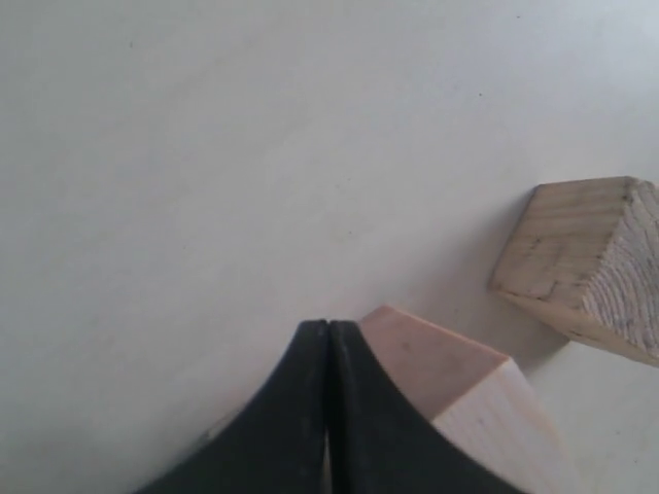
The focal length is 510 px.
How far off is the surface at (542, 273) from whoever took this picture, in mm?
177 millimeters, roughly.
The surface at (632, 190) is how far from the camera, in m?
Somewhere near 0.161 meters.
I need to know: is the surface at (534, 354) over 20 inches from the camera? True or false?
False.
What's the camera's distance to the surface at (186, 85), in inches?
Close to 6.7 inches.
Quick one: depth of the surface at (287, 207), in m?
It's roughly 0.180 meters from the lens.
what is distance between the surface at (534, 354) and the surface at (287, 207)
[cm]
That's roughly 11.8 centimeters.
